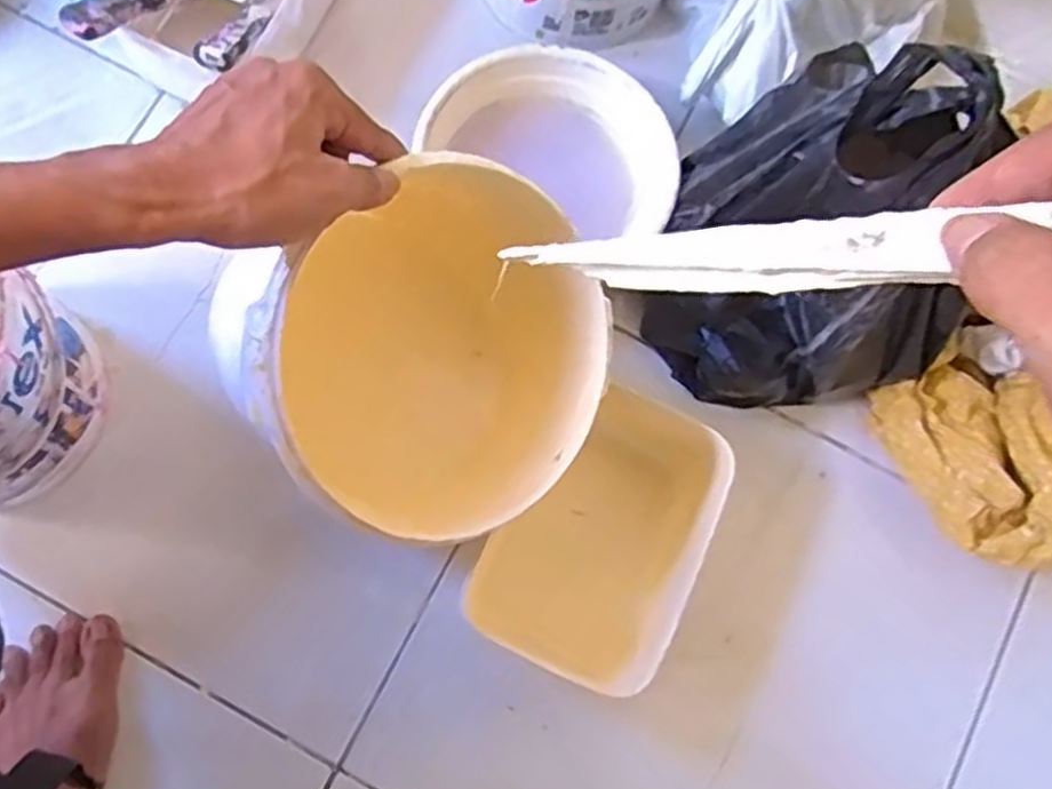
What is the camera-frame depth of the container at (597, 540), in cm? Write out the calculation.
Edge pixels: (670, 407), (541, 668)
True size across the line of sight ≈ 21.3 cm
Size in the image = √((670 - 541)² + (668 - 407)²) = 291 px
Focal length ≈ 840 px
Distance from the camera = focal length · true size / size in the image = 840 · 21.3 / 291 = 61.5 cm
